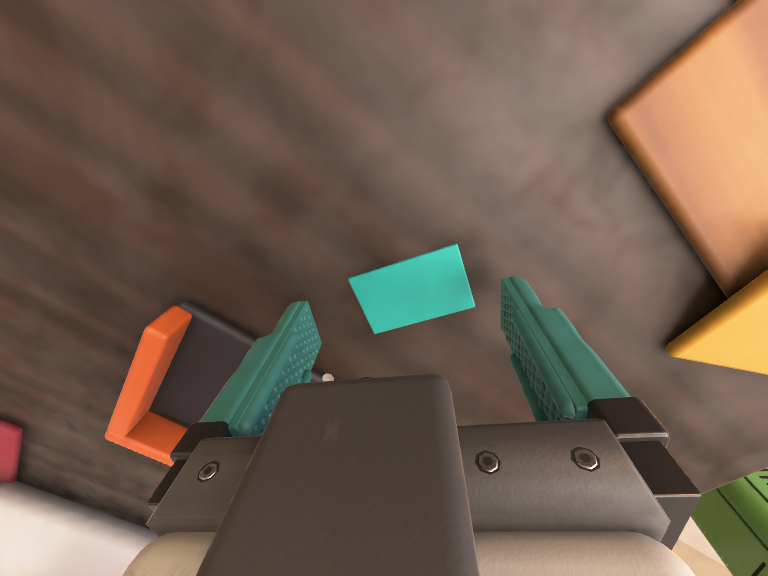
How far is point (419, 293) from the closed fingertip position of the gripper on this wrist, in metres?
0.026

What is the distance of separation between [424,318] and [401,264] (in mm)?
39

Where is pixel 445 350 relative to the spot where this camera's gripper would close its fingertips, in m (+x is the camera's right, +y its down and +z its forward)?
(0.030, 0.028, 0.043)

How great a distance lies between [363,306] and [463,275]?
62mm

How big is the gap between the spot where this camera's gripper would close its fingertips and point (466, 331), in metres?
0.056

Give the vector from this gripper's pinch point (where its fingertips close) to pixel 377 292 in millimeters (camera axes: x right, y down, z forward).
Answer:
(-14, -10, 24)

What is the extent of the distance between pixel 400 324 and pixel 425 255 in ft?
0.158

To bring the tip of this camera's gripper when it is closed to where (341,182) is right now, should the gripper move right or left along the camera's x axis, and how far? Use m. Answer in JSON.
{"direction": "left", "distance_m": 0.032}

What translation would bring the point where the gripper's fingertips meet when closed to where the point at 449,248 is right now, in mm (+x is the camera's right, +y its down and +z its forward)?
(25, -34, 8)

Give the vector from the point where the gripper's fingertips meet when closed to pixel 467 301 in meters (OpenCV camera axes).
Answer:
(0.039, -0.005, 0.022)

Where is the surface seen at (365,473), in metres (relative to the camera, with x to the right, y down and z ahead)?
(-0.002, 0.024, 0.040)

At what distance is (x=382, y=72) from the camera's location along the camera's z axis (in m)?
0.132

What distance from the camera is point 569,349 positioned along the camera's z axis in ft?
0.313

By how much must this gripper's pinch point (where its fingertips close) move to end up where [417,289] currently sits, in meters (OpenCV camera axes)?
(0.009, -0.012, 0.021)

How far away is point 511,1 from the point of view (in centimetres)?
11.8

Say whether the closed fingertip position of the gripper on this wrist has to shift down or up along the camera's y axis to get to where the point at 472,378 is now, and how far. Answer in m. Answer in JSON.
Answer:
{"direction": "down", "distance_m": 0.049}

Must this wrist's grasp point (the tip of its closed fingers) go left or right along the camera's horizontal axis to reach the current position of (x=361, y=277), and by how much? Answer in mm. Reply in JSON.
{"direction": "left", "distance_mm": 23}

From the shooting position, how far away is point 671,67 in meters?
0.118

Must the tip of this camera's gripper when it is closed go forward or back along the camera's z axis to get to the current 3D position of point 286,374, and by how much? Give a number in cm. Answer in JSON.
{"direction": "back", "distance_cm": 3.2}

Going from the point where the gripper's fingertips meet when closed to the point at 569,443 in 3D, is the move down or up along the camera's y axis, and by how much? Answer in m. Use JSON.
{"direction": "down", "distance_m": 0.018}
